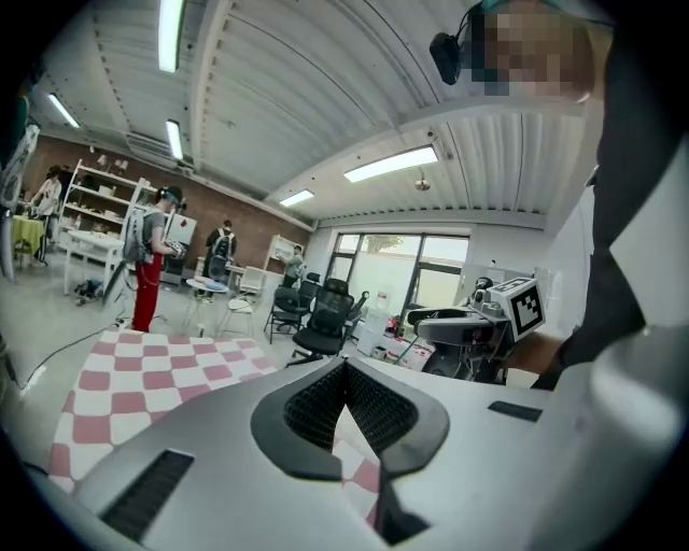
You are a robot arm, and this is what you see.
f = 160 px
(1) does point x=366, y=234 sit further than 220 centimeters away from the lens
Write 1 for yes and 0 for no.
Solution: 1
(2) does point x=464, y=169 sit further than 300 centimeters away from the lens
Write 1 for yes and 0 for no.
Solution: 0
(3) does point x=324, y=328 sit further than 100 centimeters away from the lens
Write 1 for yes and 0 for no.
Solution: 1
(4) does point x=464, y=276 sit further than 400 centimeters away from the lens
Write 1 for yes and 0 for no.
Solution: 0
(5) does point x=329, y=174 sit further than 400 centimeters away from the lens
Write 1 for yes and 0 for no.
Solution: 0
(6) does point x=207, y=182 sit further than 500 centimeters away from the lens
Write 1 for yes and 0 for no.
Solution: 0
(7) how far away is point x=464, y=276 from point x=329, y=174
No need to be exact.
Solution: approx 272 centimeters
